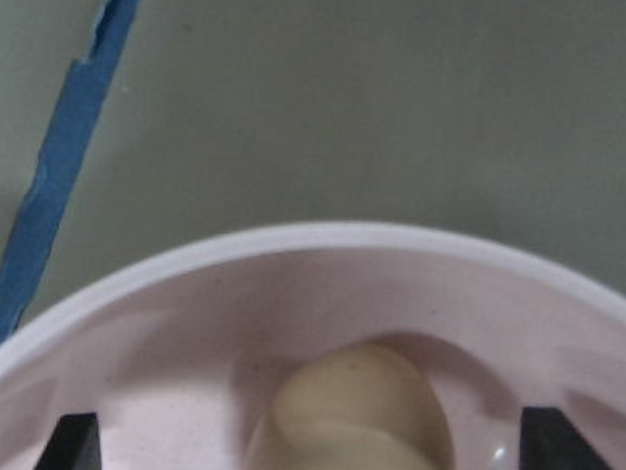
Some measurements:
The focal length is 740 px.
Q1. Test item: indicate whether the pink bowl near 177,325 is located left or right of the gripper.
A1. left

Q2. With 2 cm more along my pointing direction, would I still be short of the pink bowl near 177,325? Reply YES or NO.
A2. NO

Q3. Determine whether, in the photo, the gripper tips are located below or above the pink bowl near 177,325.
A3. below

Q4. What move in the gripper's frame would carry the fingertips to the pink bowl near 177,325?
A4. left: 2.8 cm, then up: 2.2 cm, then forward: 0.7 cm

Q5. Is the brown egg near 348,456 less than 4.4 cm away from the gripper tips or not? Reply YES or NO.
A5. YES

